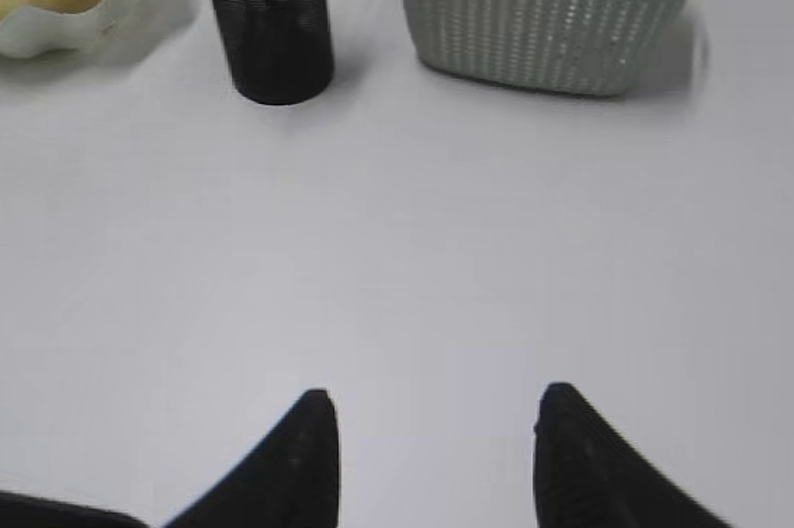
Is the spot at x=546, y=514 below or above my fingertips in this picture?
In the picture, the spot at x=546, y=514 is below the fingertips.
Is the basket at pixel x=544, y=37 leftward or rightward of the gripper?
Right, that's it.
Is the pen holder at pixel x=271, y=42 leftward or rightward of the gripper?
Left, that's it.
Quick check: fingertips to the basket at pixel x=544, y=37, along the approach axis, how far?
Roughly 384 millimeters ahead of the tips.
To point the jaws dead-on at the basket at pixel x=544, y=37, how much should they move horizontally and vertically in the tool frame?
The sideways and vertical offset from the gripper's axis to the basket at pixel x=544, y=37 is 75 millimeters right and 42 millimeters up.
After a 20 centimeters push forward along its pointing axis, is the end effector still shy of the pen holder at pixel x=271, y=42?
Yes.
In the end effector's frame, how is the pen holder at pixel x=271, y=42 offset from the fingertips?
Go 103 millimeters left, 38 millimeters up and 385 millimeters forward.
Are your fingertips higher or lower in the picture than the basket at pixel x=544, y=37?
The fingertips are lower in the picture.
